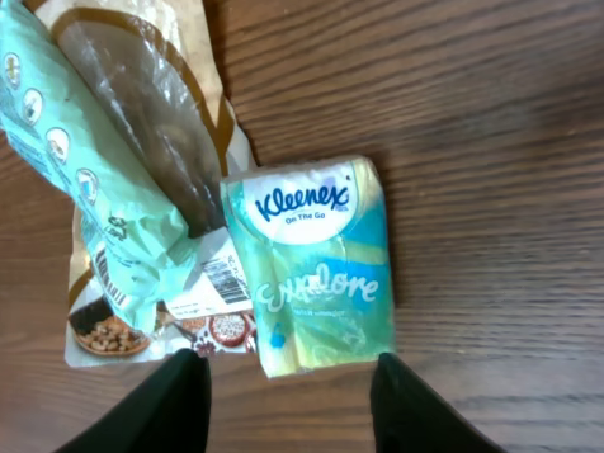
From the viewpoint of this photo, the surface at <527, 338> is 15cm away.
The surface at <344, 220> lies at roughly 13cm from the camera.
Seen from the camera, the surface at <22, 17> lies at a depth of 15cm.
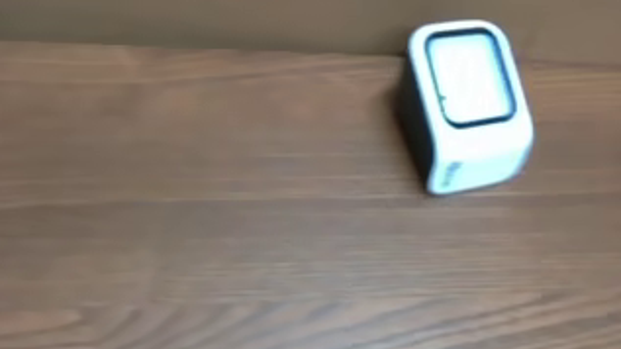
From the viewpoint of this photo, the surface at <234, 4> is 58cm away.
The surface at <539, 104> lies at roughly 62cm from the camera.
Seen from the camera, the surface at <183, 271> lies at a depth of 48cm.
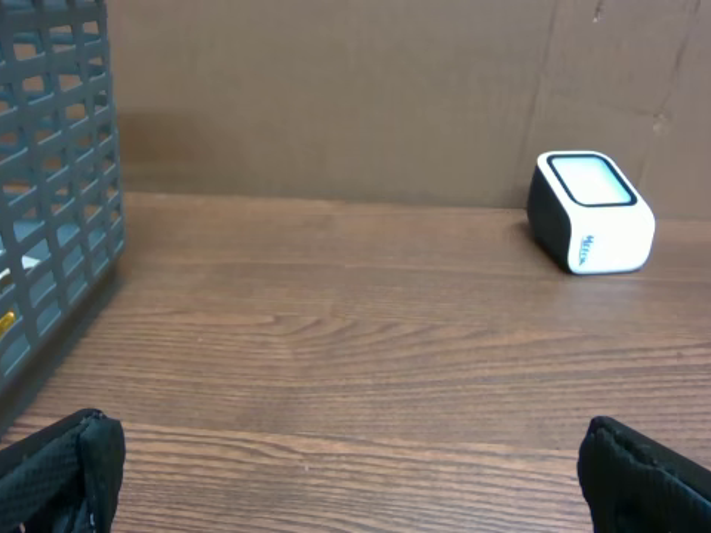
From the viewpoint of this photo, the surface at <177, 64> is 57cm away.
The surface at <242, 67> lies at roughly 57cm from the camera.
Seen from the camera, the surface at <414, 168> lies at a depth of 61cm.
